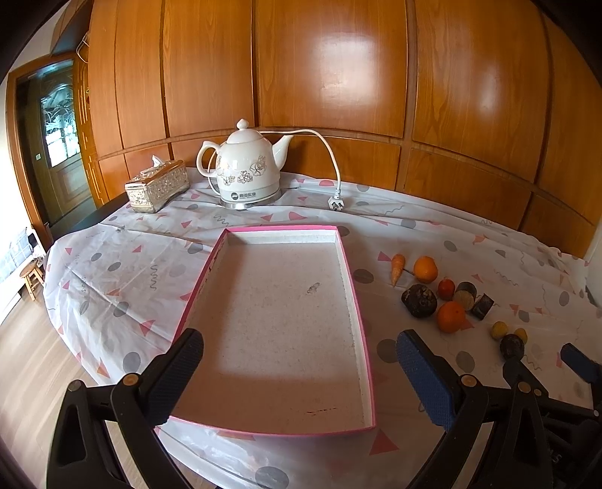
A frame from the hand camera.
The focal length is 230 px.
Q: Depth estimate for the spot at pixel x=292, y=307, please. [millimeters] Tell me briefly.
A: I'd estimate 274 mm.
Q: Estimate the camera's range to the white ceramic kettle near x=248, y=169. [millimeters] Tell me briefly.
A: Its depth is about 450 mm.
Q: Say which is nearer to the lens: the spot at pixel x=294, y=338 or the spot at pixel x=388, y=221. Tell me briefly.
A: The spot at pixel x=294, y=338 sits closer.
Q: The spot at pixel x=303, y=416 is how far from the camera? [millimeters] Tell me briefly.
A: About 171 mm from the camera.
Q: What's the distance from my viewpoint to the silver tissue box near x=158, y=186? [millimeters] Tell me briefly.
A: The silver tissue box near x=158, y=186 sits about 515 mm away.
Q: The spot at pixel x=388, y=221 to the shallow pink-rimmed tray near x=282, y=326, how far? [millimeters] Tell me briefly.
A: They're about 292 mm apart.
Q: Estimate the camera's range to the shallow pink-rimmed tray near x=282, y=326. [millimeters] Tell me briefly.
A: I'd estimate 252 mm.
